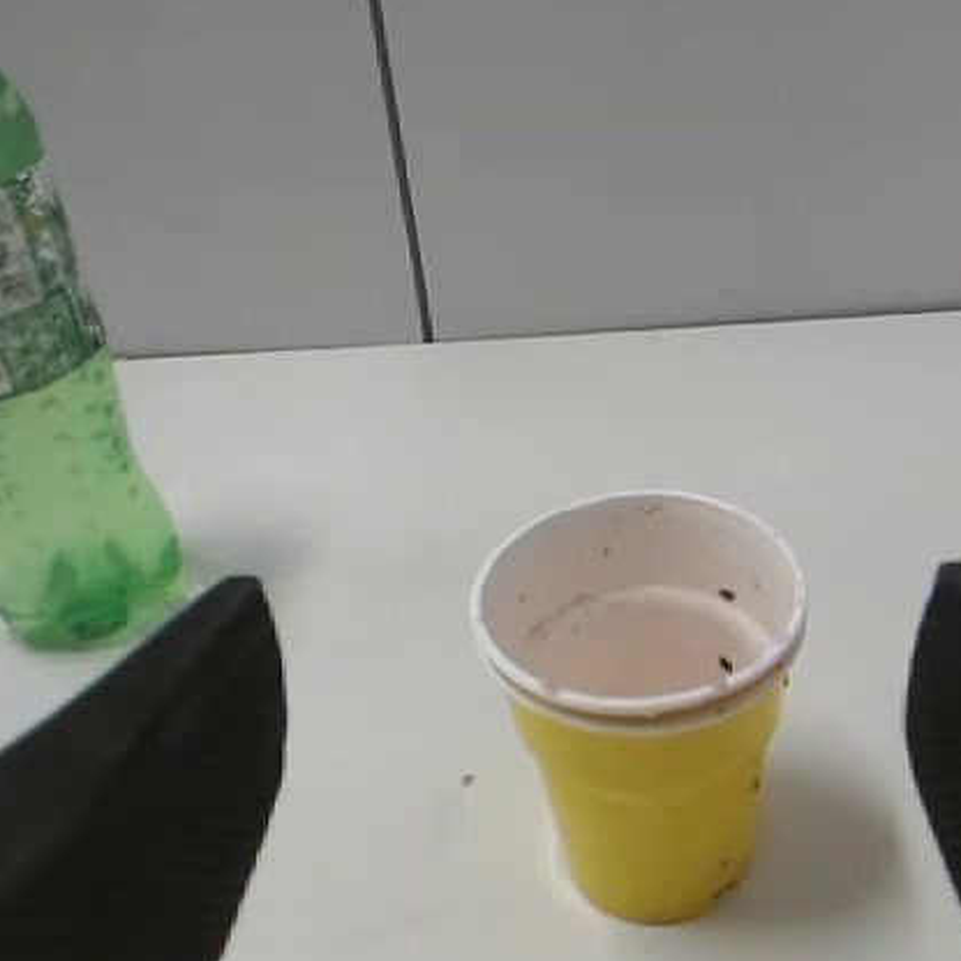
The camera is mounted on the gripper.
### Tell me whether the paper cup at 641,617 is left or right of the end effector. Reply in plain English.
To line up with the paper cup at 641,617, the gripper must shift right.

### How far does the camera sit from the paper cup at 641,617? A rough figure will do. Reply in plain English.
Relative to the camera, the paper cup at 641,617 sits at a depth of 0.28 meters.

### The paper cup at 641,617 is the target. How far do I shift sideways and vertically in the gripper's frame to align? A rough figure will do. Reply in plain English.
The alignment correction needed for the paper cup at 641,617 in the gripper's own frame is 0.01 meters to the right and 0.08 meters down.

